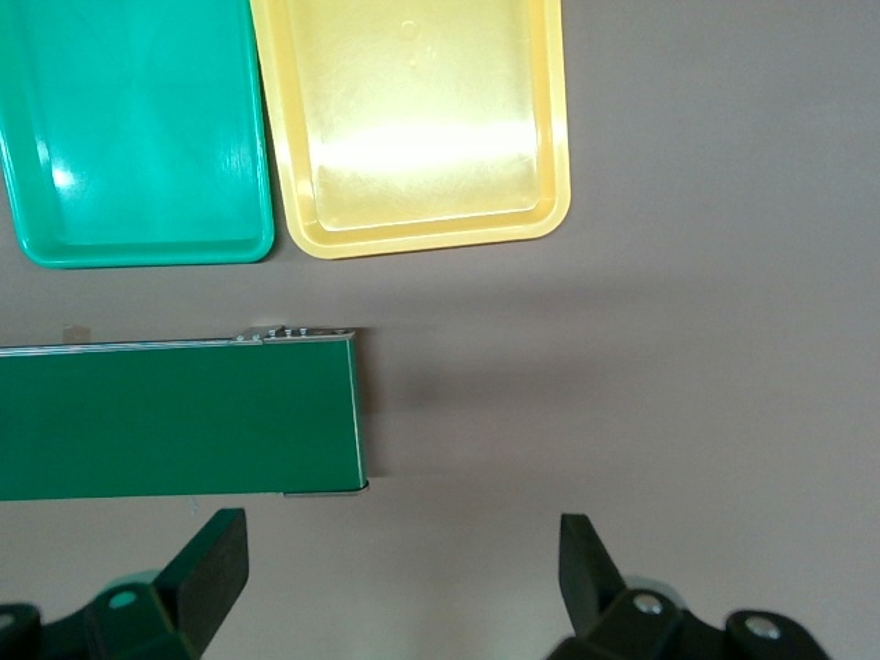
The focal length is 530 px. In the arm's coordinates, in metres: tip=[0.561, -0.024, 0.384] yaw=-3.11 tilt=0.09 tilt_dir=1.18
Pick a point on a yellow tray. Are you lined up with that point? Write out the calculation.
Yellow tray: pixel (411, 125)
Spot straight below the gripper: (442, 316)
Error right in the image: about -0.026 m
Error up in the image: about 0.184 m
Image right, in the arm's axes = (cos(yaw), sin(yaw)) = (cos(-3.11), sin(-3.11)) = (-1.000, -0.032)
Image up, in the arm's axes = (-sin(yaw), cos(yaw)) = (0.032, -1.000)
Move = error right * image right + error up * image up = -0.026 * (-1.000, -0.032) + 0.184 * (0.032, -1.000) = (0.032, -0.183) m
Target = tip + move = (0.561, -0.024) + (0.032, -0.183) = (0.593, -0.207) m
Distance to move = sqrt(0.032^2 + (-0.183)^2) = 0.186 m
Lined up (within 0.02 m)? 0.186 >= 0.02, so no
